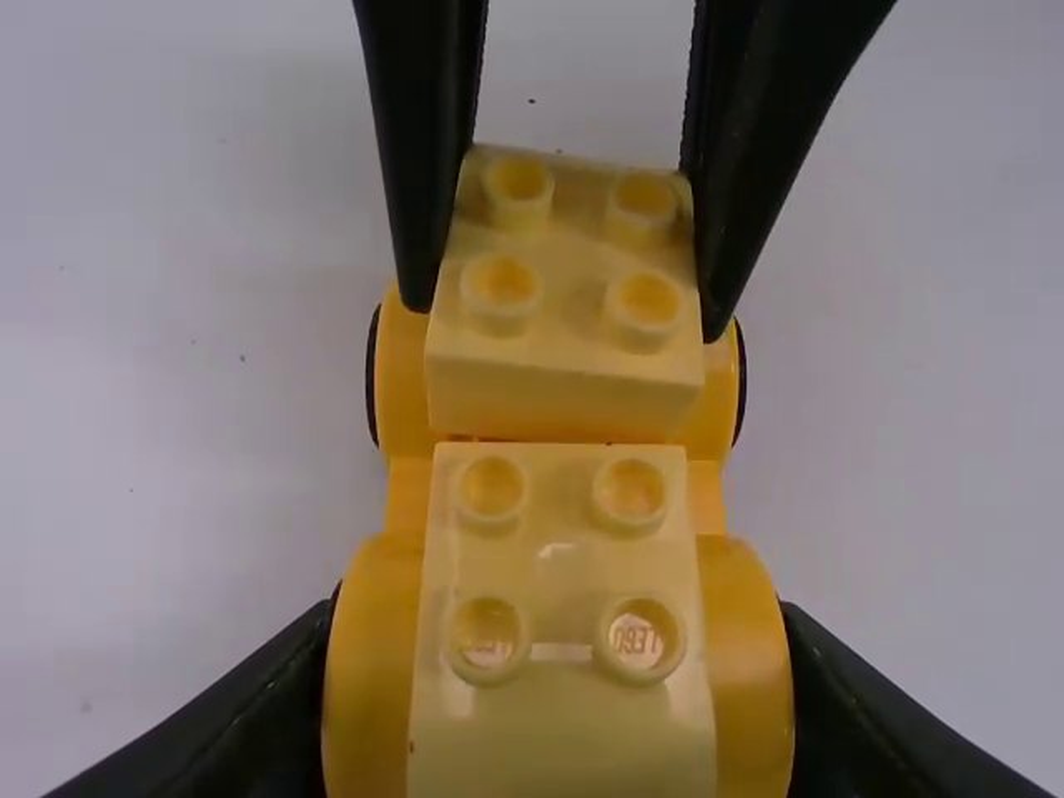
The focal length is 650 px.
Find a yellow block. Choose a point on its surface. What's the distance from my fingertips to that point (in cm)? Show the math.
Where the fingertips would meet: at (549, 640), depth: about 9.5 cm
Yellow block: at (562, 339), depth: about 8.0 cm
Ahead = object depth - fingertip depth = 8.0 - 9.5 = -1.5 cm
Right of the fingertips: about 0.2 cm
Down from the fingertips: about -4.2 cm
Straight-line distance = sqrt(ahead^2 + right^2 + down^2) = sqrt((-1.5)^2 + 0.2^2 + (-4.2)^2) = 4.5 cm
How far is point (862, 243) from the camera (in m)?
0.159
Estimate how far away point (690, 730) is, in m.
0.069
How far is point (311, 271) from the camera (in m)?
0.143
